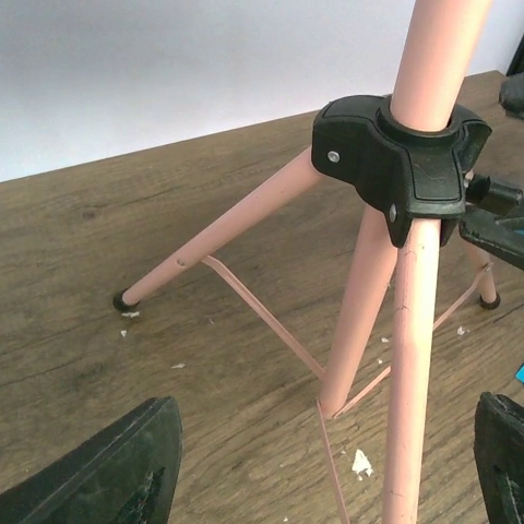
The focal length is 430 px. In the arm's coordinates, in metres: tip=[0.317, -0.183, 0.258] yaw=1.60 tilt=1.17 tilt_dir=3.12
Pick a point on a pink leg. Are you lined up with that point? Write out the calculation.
Pink leg: at (372, 266)
Spot straight below the gripper: below the picture
Gap right in the picture ≈ 0.026 m
Gap up in the picture ≈ 0.086 m
Picture right, in the arm's axes = (cos(yaw), sin(yaw)) = (cos(1.60), sin(1.60)) = (-0.029, 1.000)
Picture up, in the arm's axes = (-sin(yaw), cos(yaw)) = (-1.000, -0.029)
Move = gap right × picture right + gap up × picture up = 0.026 × (-0.029, 1.000) + 0.086 × (-1.000, -0.029) = (-0.087, 0.024) m
Goal = tip + move = (0.317, -0.183) + (-0.087, 0.024) = (0.230, -0.159) m
Length of the move = √((-0.087)² + 0.024²) = 0.090 m
Lined up (within 0.02 m)? 0.090 ≥ 0.02, so no
